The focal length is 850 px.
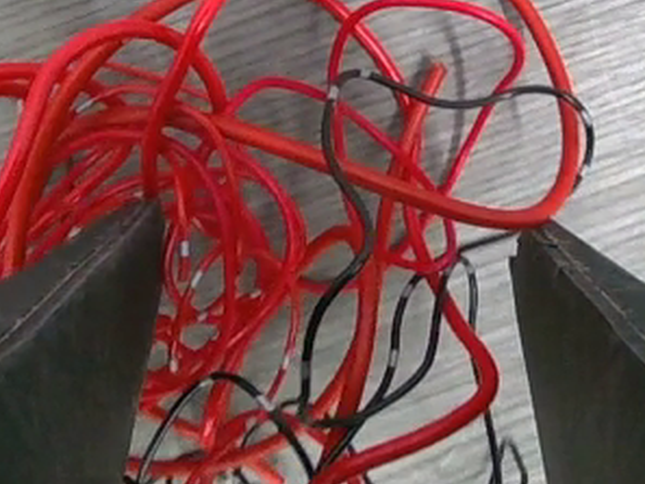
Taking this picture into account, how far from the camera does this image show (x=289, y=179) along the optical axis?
0.175 m

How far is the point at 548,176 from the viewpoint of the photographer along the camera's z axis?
180 millimetres

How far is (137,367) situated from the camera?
14.1 cm

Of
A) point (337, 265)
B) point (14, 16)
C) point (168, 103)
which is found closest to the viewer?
point (168, 103)

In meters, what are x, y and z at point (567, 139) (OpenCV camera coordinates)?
(0.051, -0.021, 0.173)

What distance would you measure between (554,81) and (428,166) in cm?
3.1

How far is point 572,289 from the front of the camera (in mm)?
112

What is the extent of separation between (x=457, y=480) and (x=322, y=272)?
0.062m

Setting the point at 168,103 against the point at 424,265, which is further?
the point at 424,265

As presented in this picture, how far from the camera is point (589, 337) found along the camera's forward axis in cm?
10.5

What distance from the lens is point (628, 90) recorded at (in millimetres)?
175

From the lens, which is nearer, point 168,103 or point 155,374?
point 168,103

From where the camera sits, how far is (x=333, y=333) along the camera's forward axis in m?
0.187

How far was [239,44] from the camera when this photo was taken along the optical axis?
16.4 cm

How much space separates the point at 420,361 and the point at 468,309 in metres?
0.016

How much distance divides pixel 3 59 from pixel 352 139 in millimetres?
70

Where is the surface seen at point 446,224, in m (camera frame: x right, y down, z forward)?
(0.026, -0.004, 0.179)

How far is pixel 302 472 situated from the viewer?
0.643 ft

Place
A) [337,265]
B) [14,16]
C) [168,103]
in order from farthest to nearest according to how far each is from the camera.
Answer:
[337,265], [14,16], [168,103]

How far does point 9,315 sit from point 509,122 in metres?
0.112

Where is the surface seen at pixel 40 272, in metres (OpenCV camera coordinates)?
(-0.037, 0.004, 0.113)

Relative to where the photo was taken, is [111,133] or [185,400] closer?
[111,133]

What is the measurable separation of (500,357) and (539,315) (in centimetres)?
6.4
